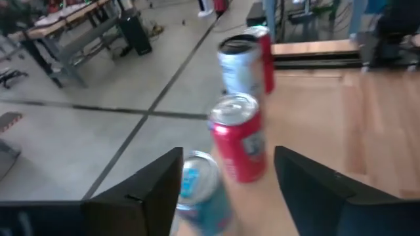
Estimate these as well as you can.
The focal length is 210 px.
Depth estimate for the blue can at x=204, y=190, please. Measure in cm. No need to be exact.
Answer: approx. 17 cm
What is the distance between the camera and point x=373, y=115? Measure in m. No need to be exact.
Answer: approx. 0.51 m
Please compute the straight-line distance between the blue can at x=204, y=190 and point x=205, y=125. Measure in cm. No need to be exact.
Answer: approx. 171 cm
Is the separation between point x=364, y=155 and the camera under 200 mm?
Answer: no
